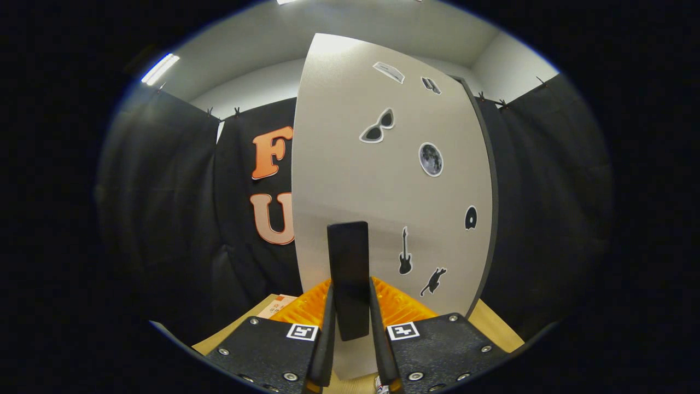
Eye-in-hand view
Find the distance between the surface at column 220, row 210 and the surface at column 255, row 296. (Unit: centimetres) 63.8cm
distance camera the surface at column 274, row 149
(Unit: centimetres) 86.9cm
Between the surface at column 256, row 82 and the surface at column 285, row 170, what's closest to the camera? the surface at column 285, row 170
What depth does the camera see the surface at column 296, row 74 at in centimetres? 96.7cm
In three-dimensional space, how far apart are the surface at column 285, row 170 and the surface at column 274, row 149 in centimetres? 17.1cm
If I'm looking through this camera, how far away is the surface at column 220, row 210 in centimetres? 85.5cm
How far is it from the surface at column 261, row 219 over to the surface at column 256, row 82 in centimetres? 133.6cm
